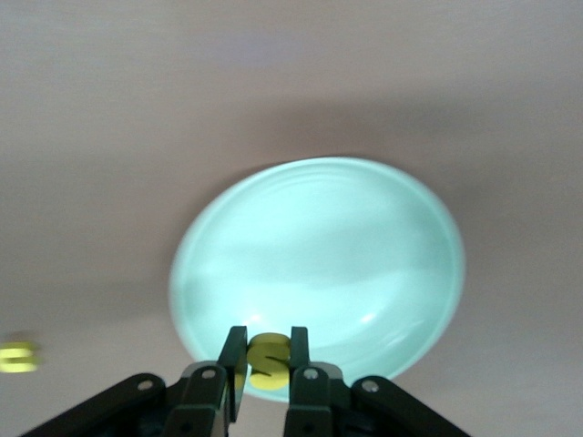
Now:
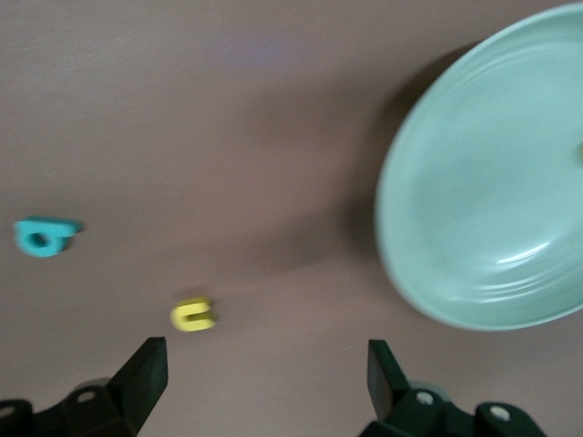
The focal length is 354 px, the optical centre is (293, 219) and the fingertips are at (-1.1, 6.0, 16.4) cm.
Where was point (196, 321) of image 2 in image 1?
[16, 364]
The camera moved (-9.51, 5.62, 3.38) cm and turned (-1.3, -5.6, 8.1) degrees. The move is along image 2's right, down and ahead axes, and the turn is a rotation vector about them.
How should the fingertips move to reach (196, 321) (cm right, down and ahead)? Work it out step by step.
In image 1: (16, 364)
Lens distortion: small
Corrected for the turn = (16, 364) rotated by (1.3, 5.6, -8.1) degrees = (90, 378)
Disparity in x = 90 - 196 = -106 px
Pixels from centre = 90 - 293 = -203 px
Depth = (focal length * move right - pixels from centre * move ahead) / disparity = (354 * (-9.51) - (-203) * 3.38) / (-106) = (-3366.54 - (-686.14)) / (-106) = -2680.4 / (-106) = 25.3 cm
Right of the camera = (x - centre x) * depth / focal length = (196 - 293) * 25.3 / 354 = -6.9 cm
Down from the camera = (y - centre y) * depth / focal length = (321 - 219) * 25.3 / 354 = 7.3 cm
Offset = (right, down, depth) - fingertips = (-6.9, 7.3, 25.3) - (-1.1, 6.0, 16.4) = (-5.8, 1.3, 8.9) cm
Would the fingertips close on that exact spot? no
